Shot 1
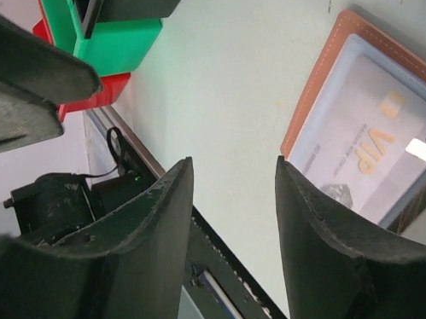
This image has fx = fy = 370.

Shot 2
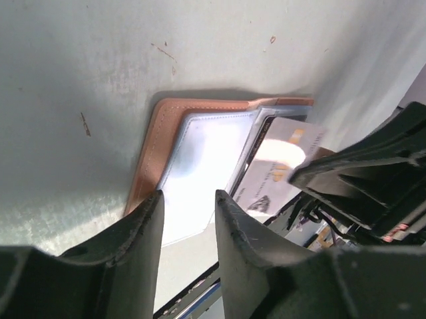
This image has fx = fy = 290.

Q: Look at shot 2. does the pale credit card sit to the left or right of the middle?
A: right
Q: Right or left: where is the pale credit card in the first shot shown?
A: right
